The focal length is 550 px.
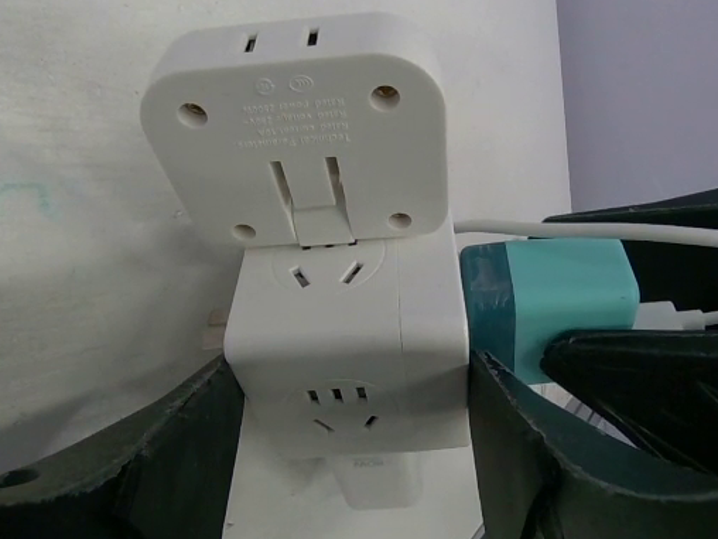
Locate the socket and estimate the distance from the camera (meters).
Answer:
[345, 338], 0.129 meters

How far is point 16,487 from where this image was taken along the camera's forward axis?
0.240 feet

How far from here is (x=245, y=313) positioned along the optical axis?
13.6 centimetres

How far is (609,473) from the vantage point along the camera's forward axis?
2.76 inches

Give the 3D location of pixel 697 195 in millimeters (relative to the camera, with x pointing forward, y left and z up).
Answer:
(185, -118, 26)

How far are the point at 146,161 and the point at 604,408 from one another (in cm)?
14.8

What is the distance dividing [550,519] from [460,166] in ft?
0.974

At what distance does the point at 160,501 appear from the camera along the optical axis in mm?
92

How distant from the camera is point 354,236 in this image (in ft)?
0.468

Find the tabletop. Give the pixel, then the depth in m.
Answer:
(40, 211), 0.142 m

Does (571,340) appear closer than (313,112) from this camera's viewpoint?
No

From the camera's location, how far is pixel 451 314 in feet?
0.421

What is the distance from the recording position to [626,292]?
5.40 inches

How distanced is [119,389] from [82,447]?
7.1 centimetres

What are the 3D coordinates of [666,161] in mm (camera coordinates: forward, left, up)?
(588, -340, 119)

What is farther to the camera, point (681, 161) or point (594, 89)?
point (594, 89)

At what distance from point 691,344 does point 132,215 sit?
0.154 metres

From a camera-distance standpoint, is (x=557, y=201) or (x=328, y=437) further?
(x=557, y=201)

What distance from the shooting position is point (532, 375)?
148mm
